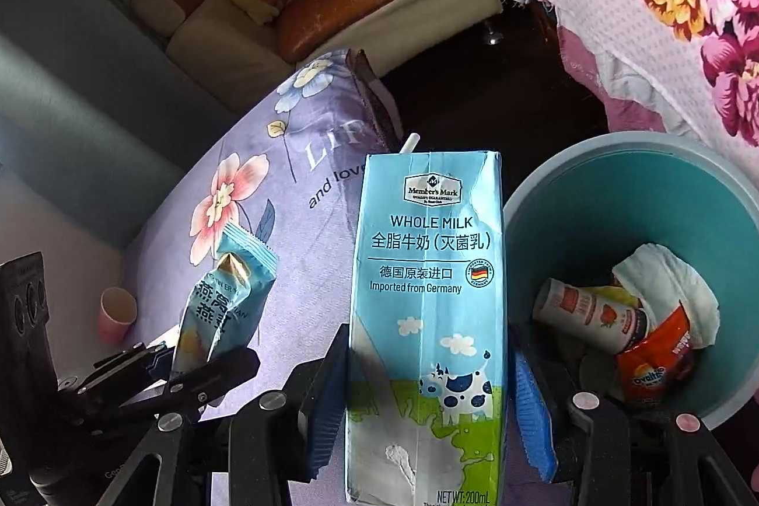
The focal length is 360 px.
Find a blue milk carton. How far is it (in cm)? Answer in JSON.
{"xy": [427, 323], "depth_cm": 10.4}
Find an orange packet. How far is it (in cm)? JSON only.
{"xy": [663, 363], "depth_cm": 25.0}
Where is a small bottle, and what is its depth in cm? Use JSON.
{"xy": [587, 314], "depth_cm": 29.7}
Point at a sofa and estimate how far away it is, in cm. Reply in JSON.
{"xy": [342, 7], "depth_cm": 78.7}
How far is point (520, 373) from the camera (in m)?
0.097
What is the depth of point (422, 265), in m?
0.109
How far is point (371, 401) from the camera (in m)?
0.098
